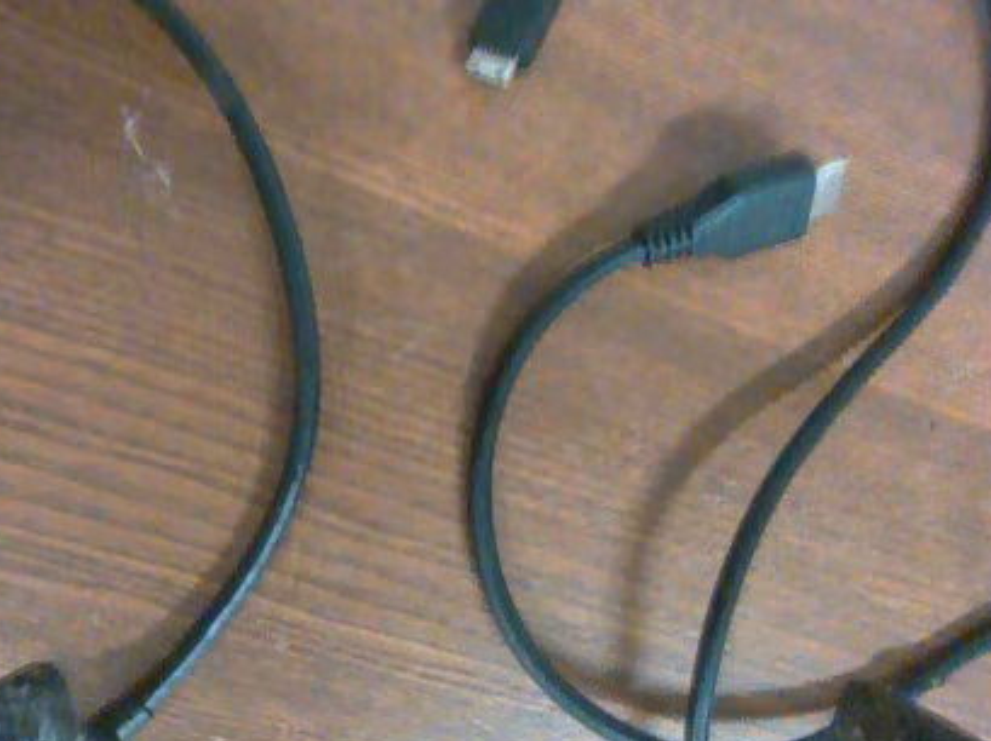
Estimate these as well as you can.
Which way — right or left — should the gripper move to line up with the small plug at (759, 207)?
Right.
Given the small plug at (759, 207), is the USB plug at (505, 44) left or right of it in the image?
Left.
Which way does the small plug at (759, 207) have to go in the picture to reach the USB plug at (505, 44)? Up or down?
Up.
